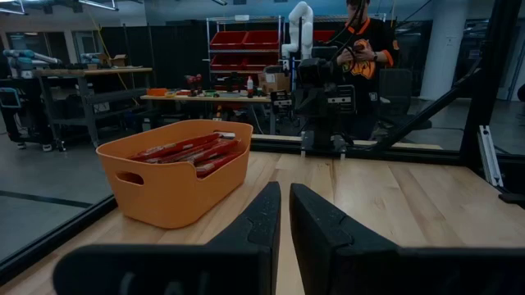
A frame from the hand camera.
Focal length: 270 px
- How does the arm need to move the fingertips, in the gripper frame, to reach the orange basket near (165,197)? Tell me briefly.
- 159 millimetres to the left, 145 millimetres down and 249 millimetres forward.
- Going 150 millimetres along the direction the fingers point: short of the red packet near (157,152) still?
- yes
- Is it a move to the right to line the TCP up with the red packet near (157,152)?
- no
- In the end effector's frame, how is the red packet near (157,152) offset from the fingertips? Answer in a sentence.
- Move the gripper 202 millimetres to the left, 109 millimetres down and 347 millimetres forward.
